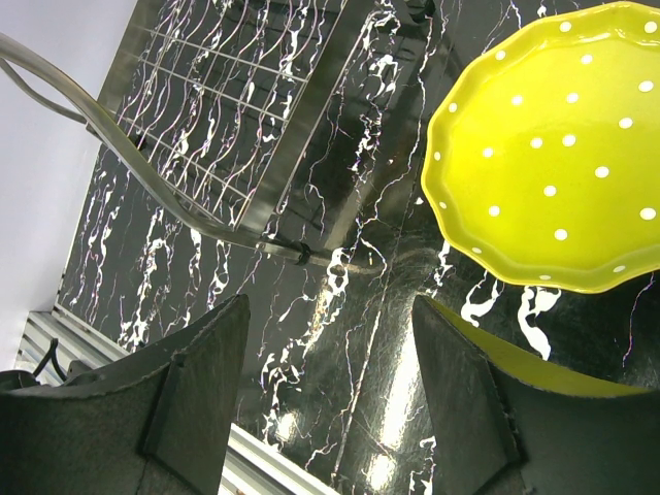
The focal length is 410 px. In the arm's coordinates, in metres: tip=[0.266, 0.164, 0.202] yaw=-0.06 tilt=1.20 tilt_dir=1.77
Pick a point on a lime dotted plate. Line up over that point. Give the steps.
Lime dotted plate: pixel (541, 172)
Where the gripper would land: (472, 329)
Offset right in the picture ≈ 0.063 m
Offset up in the picture ≈ 0.106 m
Picture right, in the arm's axes = (cos(yaw), sin(yaw)) = (cos(-0.06), sin(-0.06)) = (0.998, -0.060)
Picture up, in the arm's axes = (-sin(yaw), cos(yaw)) = (0.060, 0.998)
Move = offset right × picture right + offset up × picture up = 0.063 × (0.998, -0.060) + 0.106 × (0.060, 0.998) = (0.069, 0.102) m
Goal = tip + move = (0.266, 0.164) + (0.069, 0.102) = (0.335, 0.266) m
Distance to move = √(0.069² + 0.102²) = 0.123 m
Lined up before the move (within 0.02 m)? 0.123 ≥ 0.02, so no
